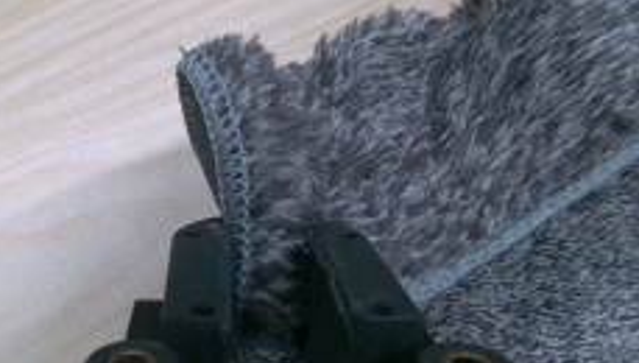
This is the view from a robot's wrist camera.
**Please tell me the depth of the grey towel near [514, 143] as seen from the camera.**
16.8 centimeters from the camera.

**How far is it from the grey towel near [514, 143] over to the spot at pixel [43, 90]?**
About 13.1 centimeters apart.

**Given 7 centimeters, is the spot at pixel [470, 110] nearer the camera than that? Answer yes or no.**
No.

